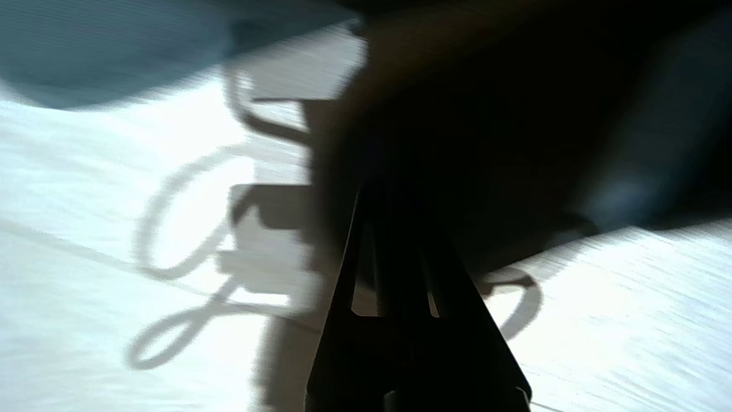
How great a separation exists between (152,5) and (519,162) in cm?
13.4

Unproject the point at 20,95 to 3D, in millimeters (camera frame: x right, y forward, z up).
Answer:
(-124, 143, 40)

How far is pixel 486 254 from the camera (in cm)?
16.8

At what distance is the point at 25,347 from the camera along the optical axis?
7.94 inches

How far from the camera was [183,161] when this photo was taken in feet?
0.500

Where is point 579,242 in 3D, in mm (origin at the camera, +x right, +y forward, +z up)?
(85, 164, -15)

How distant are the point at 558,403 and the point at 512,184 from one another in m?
0.129

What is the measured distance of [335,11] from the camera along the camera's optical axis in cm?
12.7

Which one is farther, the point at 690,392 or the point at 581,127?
the point at 690,392

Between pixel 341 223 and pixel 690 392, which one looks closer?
pixel 341 223

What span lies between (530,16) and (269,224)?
11.8 cm

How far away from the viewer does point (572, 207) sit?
15.6 centimetres

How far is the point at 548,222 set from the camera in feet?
0.523

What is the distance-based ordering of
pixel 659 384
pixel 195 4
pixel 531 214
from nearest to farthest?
pixel 195 4 → pixel 531 214 → pixel 659 384

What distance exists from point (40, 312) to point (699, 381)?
31.7 cm

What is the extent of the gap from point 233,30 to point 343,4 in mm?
36

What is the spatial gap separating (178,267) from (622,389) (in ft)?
0.718

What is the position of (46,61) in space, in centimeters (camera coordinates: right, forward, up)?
(-11.0, 13.7, 5.0)

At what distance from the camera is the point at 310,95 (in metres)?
0.140

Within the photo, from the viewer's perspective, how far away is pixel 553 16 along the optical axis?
12.6cm

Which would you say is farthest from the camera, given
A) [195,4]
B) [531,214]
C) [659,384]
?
[659,384]

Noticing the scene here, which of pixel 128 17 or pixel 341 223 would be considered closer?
pixel 128 17

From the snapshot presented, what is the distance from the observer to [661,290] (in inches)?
6.83
